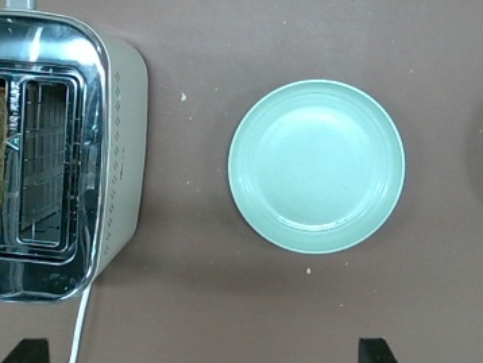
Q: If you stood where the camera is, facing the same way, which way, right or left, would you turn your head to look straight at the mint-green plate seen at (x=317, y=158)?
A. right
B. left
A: A
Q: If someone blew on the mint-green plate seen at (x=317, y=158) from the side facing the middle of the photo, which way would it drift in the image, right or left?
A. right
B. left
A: A
